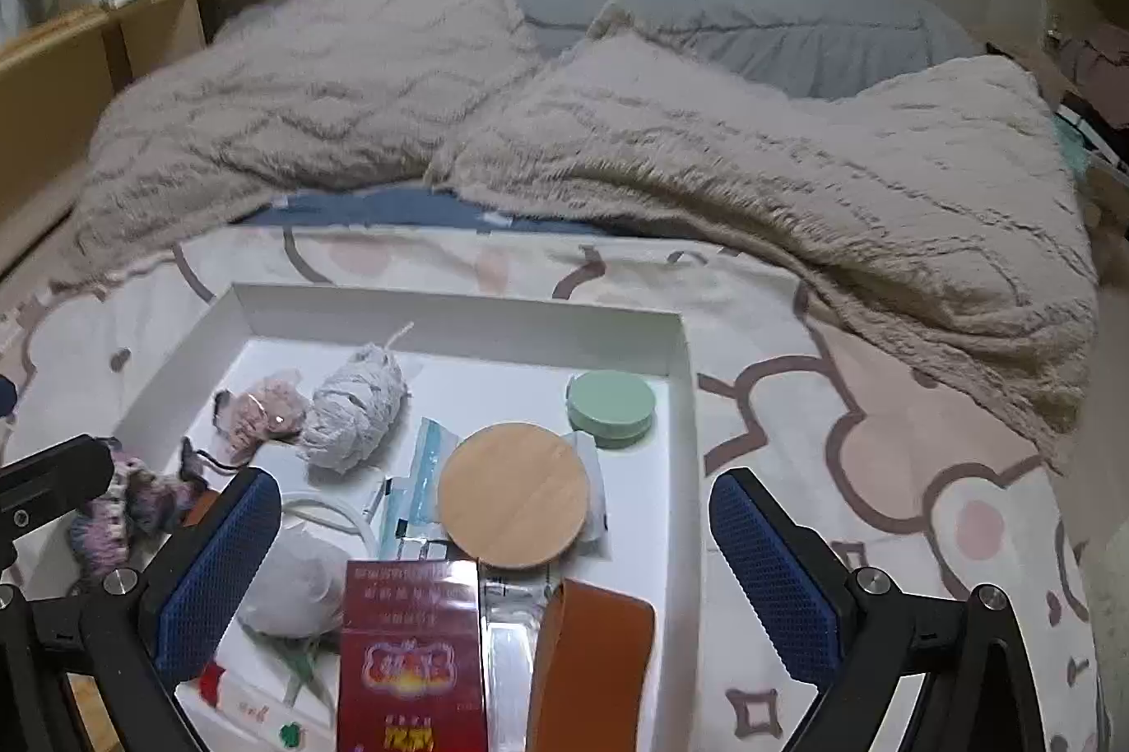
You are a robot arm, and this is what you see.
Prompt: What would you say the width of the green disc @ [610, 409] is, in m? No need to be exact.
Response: The green disc @ [610, 409] measures 0.05 metres across.

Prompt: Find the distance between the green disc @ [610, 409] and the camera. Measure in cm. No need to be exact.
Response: From the viewpoint of this photo, the green disc @ [610, 409] is 27 centimetres away.

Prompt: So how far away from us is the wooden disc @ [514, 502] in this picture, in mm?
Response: The distance from the camera to the wooden disc @ [514, 502] is 210 millimetres.

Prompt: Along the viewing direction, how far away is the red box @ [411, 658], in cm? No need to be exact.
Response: Relative to the camera, the red box @ [411, 658] sits at a depth of 16 centimetres.

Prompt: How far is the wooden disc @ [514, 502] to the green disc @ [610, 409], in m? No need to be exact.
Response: The Euclidean distance from the wooden disc @ [514, 502] to the green disc @ [610, 409] measures 0.09 metres.

